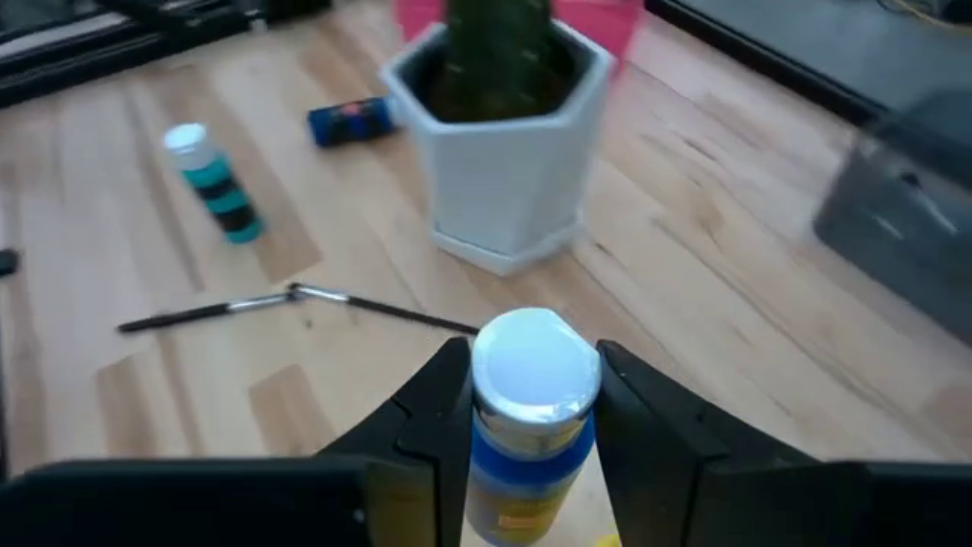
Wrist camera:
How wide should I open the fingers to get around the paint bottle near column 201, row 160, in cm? 3.0 cm
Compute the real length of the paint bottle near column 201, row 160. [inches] 4.0 in
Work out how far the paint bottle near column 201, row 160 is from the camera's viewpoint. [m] 0.353 m
